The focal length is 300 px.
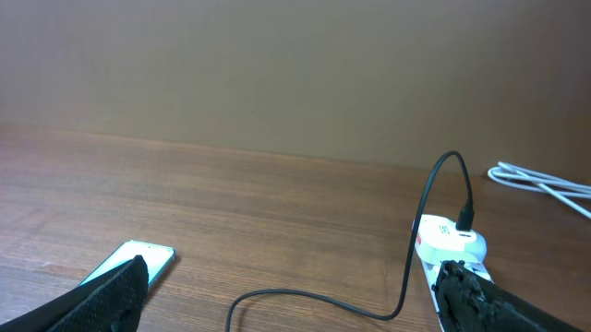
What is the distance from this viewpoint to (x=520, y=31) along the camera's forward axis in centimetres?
50.3

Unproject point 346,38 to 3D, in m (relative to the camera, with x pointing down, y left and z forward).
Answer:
(-0.231, -0.099, 0.544)

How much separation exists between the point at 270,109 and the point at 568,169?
60.9 cm

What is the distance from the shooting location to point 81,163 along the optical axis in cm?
56.2

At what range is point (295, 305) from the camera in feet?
1.004

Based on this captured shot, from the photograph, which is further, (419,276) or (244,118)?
(244,118)

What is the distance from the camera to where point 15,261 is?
336 mm

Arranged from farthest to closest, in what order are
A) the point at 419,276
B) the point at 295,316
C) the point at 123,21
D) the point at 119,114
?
the point at 119,114, the point at 123,21, the point at 419,276, the point at 295,316

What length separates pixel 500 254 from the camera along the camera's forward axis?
1.304 feet

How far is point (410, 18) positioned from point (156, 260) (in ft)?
1.774

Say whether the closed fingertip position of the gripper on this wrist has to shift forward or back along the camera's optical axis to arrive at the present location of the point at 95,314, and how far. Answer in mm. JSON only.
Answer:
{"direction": "back", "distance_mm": 24}

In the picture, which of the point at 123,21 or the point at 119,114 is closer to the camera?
the point at 123,21

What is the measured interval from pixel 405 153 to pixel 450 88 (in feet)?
0.490

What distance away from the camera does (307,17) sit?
538mm

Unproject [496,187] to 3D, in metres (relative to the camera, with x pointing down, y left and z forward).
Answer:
(0.043, -0.392, 0.571)

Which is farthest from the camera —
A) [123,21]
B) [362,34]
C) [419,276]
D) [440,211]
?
[123,21]

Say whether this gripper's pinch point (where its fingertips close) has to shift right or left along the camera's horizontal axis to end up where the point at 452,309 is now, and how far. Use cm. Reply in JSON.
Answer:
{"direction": "right", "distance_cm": 4.6}

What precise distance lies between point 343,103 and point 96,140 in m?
0.551

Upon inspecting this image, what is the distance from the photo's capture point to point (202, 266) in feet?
1.138

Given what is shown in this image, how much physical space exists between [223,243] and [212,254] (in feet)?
0.082

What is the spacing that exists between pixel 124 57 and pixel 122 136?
0.182 metres

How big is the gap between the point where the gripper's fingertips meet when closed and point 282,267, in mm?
271

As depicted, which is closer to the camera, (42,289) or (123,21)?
(42,289)

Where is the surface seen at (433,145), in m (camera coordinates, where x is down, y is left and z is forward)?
(-0.040, -0.287, 0.608)

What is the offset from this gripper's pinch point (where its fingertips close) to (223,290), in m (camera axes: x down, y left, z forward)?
(0.099, 0.072, 0.221)

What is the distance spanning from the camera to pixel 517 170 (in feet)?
1.942

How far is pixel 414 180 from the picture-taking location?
1.898ft
